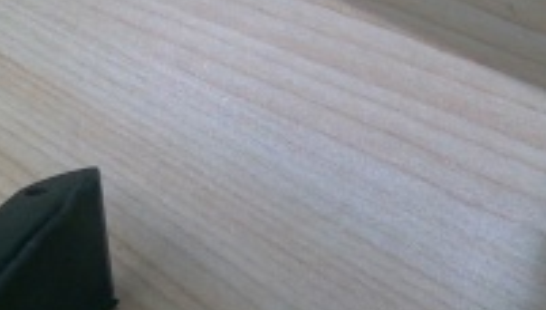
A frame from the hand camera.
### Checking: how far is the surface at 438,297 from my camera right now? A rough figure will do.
10 centimetres or so.

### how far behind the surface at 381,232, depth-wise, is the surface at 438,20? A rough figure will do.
Looks like 2 centimetres.

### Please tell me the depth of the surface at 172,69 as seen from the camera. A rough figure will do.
Looks like 12 centimetres.

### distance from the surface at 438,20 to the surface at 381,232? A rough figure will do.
Just about 5 centimetres.

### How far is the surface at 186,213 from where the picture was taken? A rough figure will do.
Roughly 11 centimetres.

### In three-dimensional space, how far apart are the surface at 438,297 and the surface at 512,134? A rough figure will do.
~4 centimetres

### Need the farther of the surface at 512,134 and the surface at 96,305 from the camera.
Looks like the surface at 512,134.

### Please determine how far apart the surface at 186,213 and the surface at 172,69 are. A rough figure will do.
The distance is about 3 centimetres.

